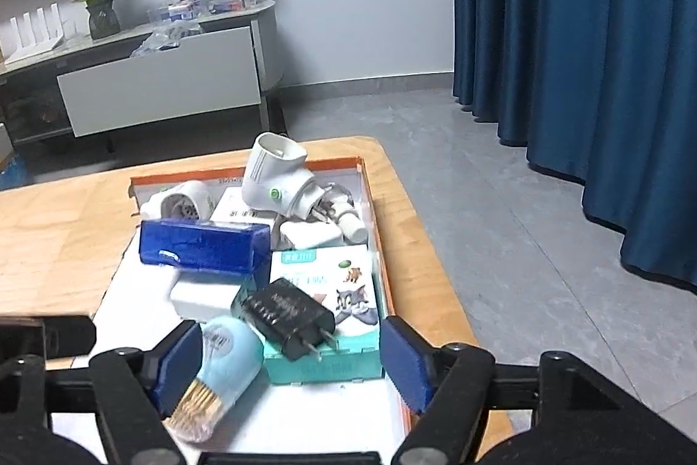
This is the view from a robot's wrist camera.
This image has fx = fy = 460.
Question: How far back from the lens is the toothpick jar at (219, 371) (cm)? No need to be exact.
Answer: 23 cm

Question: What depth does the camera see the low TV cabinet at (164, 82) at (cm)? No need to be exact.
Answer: 119 cm

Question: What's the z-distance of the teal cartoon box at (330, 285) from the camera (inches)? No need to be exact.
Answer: 11 in

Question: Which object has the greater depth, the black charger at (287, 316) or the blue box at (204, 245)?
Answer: the blue box

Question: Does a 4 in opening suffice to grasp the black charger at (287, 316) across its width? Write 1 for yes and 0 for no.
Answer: 1

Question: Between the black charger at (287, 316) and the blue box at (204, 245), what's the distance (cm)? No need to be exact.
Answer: 9 cm

